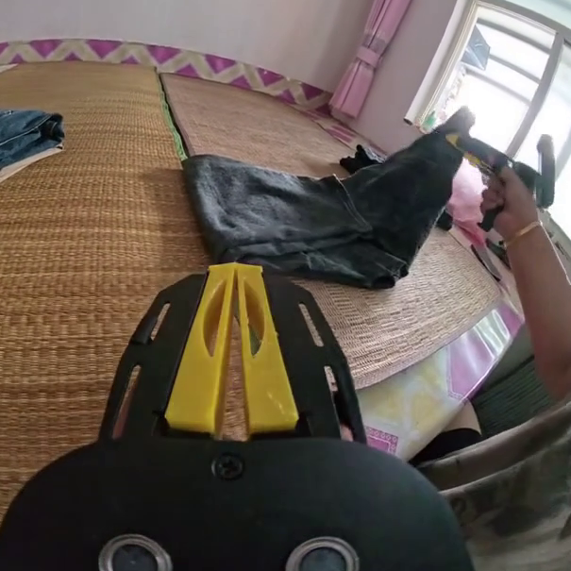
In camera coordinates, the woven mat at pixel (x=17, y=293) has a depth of 24 cm.
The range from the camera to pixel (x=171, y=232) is 45 cm.
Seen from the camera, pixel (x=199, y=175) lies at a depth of 56 cm.
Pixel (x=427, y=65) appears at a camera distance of 185 cm.
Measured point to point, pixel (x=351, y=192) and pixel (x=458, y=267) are 60 cm apart.
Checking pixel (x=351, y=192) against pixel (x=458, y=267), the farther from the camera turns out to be pixel (x=458, y=267).
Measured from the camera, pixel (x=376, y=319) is 56 cm away.
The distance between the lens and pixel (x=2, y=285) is 23 cm.
